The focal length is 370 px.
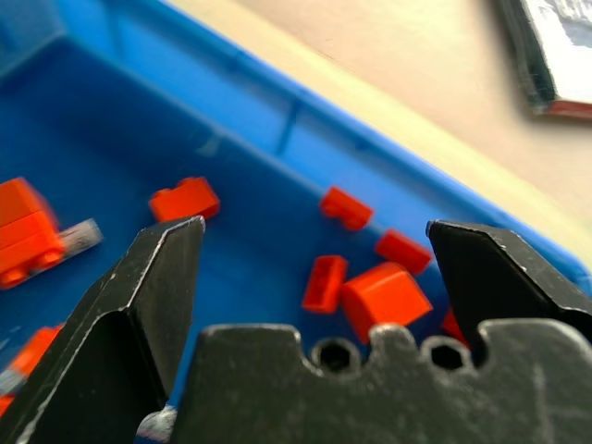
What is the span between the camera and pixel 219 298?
18.2 centimetres

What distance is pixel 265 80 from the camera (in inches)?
7.12

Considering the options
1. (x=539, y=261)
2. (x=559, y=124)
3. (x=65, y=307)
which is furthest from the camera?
(x=559, y=124)

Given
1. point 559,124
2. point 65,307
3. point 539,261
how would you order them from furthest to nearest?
point 559,124 → point 65,307 → point 539,261

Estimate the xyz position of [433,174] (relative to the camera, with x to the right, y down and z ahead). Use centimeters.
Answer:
(6.7, -2.2, 17.3)

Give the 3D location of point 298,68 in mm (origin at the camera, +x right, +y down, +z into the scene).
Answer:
(5, -99, 236)

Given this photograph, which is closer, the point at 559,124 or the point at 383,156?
the point at 383,156

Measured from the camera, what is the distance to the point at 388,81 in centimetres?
25.0

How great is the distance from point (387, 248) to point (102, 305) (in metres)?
0.17

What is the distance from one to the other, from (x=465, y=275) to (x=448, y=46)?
0.806 ft

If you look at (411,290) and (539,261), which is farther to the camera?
(411,290)

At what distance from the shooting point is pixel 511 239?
7.5 cm

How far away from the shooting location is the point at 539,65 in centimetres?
26.5

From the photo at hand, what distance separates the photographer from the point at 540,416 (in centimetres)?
4.2

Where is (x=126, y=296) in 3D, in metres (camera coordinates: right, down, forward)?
(-0.027, 0.012, 0.060)

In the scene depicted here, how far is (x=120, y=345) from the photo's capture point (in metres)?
0.06

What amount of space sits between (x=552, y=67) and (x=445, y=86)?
80 mm

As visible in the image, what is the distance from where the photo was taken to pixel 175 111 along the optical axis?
20.9 centimetres

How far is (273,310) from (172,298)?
11.7 cm

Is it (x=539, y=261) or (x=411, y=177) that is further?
(x=411, y=177)

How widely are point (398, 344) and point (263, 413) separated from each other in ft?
0.08

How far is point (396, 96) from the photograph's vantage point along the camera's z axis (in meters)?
0.25

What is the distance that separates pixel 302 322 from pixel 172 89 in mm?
150
